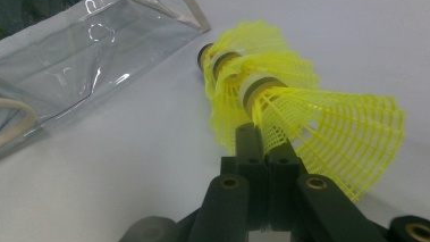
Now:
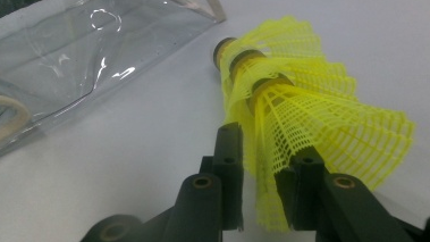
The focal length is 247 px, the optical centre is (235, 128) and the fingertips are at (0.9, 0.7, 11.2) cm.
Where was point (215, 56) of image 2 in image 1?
[199, 60]
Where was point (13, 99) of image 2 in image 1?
[22, 102]
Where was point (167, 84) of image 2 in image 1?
[157, 87]
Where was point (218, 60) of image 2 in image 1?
[202, 64]
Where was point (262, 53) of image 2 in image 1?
[239, 54]
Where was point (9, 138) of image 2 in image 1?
[19, 136]
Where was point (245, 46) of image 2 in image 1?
[224, 49]
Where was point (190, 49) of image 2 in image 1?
[178, 56]
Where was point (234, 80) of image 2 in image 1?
[217, 79]
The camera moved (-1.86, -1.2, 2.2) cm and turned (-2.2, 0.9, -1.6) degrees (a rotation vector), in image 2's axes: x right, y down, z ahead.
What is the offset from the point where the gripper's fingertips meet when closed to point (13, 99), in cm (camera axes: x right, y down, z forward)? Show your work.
In image 1: (22, 102)
Lens distortion: small
Corrected for the turn = (22, 102) rotated by (2.2, -0.9, 1.6) degrees = (15, 86)
Parallax in y = 86 - 99 = -13 px
Pixels from centre = 86 - 128 = -42 px
Depth = (focal length * move down - pixels from centre * move ahead) / parallax = (247 * (-1.2) - (-42) * 2.2) / (-13) = (-296.4 - (-92.4)) / (-13) = -204 / (-13) = 15.7 cm
Right of the camera ≈ -14.3 cm
Down from the camera ≈ -1.8 cm
From the fingertips = (right, down, depth) - fingertips = (-14.3, -1.8, 15.7) - (0.9, 0.7, 11.2) = (-15.2, -2.5, 4.5) cm
Would closing now pinch that exact spot? no
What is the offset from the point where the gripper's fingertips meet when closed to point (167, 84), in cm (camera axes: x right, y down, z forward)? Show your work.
In image 1: (157, 87)
Lens distortion: small
Corrected for the turn = (157, 87) rotated by (2.2, -0.9, 1.6) degrees = (153, 75)
Parallax in x = 153 - 167 = -14 px
Pixels from centre = 153 - 235 = -82 px
Depth = (focal length * move right - pixels from centre * move ahead) / parallax = (247 * (-1.86) - (-82) * 2.2) / (-14) = (-459.42 - (-180.4)) / (-14) = -279.02 / (-14) = 19.9 cm
Right of the camera = (x - centre x) * depth / focal length = (167 - 235) * 19.9 / 247 = -5.5 cm
Down from the camera = (y - centre y) * depth / focal length = (84 - 128) * 19.9 / 247 = -3.5 cm
From the fingertips = (right, down, depth) - fingertips = (-5.5, -3.5, 19.9) - (0.9, 0.7, 11.2) = (-6.4, -4.2, 8.7) cm
Would closing now pinch that exact spot? no
